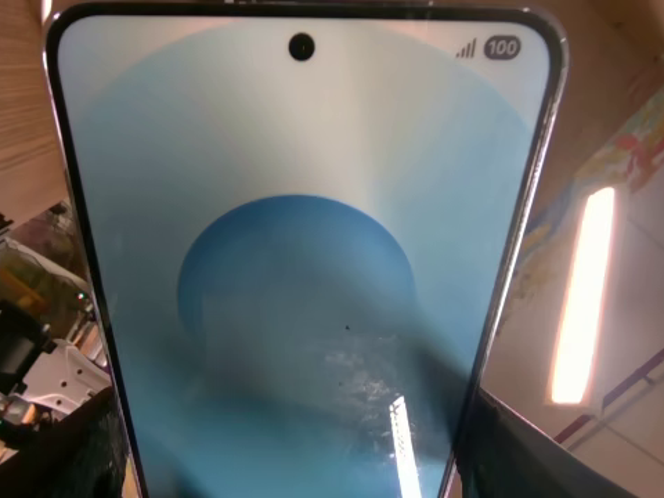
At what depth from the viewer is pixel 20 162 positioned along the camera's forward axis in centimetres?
50.9

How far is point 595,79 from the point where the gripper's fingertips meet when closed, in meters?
0.96

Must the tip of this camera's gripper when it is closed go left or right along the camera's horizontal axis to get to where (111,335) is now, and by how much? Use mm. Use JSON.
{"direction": "left", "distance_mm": 33}

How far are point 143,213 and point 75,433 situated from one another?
0.04 meters

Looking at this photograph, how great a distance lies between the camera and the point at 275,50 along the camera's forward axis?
0.06m

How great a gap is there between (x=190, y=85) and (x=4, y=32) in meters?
0.41

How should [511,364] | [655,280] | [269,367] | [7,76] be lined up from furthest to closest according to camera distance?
[511,364] > [655,280] > [7,76] > [269,367]

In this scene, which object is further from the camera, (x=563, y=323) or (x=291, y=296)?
(x=563, y=323)

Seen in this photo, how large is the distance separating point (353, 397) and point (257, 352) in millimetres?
21

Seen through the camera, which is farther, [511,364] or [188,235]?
[511,364]

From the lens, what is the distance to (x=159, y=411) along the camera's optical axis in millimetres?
88

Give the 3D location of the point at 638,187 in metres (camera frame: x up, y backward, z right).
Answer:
(0.314, -2.398, 1.551)

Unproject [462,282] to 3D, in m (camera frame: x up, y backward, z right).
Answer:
(-0.006, -0.079, 0.022)

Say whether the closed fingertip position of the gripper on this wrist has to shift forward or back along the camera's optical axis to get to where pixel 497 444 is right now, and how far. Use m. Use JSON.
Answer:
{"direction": "back", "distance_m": 0.021}

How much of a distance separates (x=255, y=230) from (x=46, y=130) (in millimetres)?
583

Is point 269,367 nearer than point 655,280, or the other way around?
point 269,367

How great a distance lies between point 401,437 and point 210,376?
0.04 m

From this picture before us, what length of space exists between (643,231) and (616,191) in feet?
0.81

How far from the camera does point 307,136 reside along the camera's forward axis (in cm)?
6.8

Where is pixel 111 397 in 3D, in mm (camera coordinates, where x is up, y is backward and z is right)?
(-28, -80, -41)

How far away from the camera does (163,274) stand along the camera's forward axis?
0.249ft

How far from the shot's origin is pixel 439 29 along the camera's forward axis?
0.06 metres

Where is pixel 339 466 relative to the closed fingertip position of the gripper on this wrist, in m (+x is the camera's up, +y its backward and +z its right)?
(-0.013, -0.002, 0.010)

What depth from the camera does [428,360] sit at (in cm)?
8.5

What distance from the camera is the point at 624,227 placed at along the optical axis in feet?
7.93

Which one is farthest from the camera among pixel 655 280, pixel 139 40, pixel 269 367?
pixel 655 280

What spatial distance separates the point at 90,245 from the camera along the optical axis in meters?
0.07
